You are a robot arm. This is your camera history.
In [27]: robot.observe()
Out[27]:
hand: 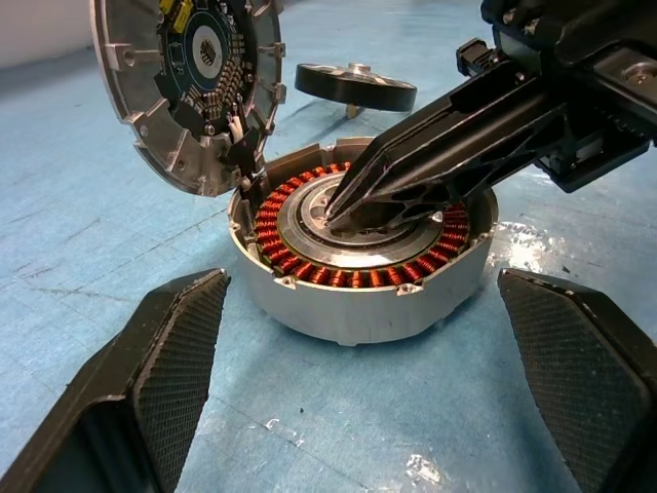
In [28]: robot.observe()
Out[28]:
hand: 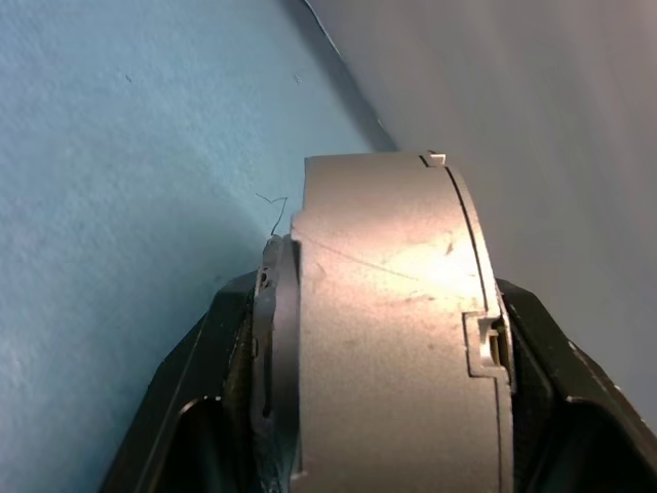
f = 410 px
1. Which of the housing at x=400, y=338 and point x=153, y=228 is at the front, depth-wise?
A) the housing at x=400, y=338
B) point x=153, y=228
A
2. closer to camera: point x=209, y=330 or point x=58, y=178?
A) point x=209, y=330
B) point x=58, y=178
A
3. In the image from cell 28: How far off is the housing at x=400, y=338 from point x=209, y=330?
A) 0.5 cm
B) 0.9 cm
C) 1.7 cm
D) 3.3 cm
D
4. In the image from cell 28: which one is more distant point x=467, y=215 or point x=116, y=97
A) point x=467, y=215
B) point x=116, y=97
B
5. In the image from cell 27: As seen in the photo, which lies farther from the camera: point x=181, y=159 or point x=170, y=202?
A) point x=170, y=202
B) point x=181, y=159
A
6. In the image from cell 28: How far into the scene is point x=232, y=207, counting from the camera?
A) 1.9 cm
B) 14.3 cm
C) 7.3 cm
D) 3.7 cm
B
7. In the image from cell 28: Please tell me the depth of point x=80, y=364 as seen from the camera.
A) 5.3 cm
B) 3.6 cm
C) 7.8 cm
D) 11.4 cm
C
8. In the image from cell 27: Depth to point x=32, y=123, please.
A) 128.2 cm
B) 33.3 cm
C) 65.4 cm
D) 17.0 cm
B
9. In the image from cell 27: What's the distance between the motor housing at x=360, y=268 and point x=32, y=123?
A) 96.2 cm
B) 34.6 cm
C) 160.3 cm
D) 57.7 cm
B
